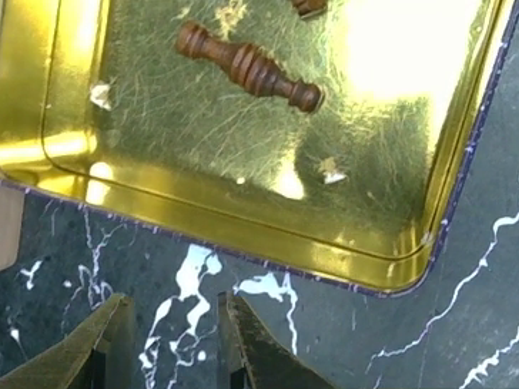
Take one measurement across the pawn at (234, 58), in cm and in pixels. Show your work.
Real span ≈ 5.8 cm
Edges: (182, 28), (316, 106)
Span in the image = √((316 - 182)² + (106 - 28)²) = 155 px
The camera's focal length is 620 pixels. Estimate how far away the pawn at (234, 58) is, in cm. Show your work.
Distance = focal length × real span / span in the image = 620 × 5.8 / 155 = 23.2 cm
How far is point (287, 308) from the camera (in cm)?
26.3
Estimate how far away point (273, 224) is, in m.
0.251
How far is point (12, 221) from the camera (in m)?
0.287
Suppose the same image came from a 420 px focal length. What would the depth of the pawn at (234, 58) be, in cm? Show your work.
Distance = focal length × real span / span in the image = 420 × 5.8 / 155 = 15.7 cm
